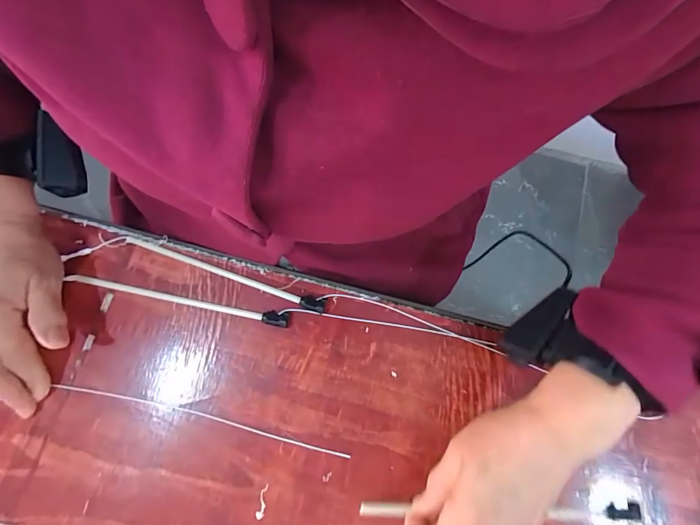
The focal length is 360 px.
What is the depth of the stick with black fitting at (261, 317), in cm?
33.4
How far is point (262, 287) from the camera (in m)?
0.337
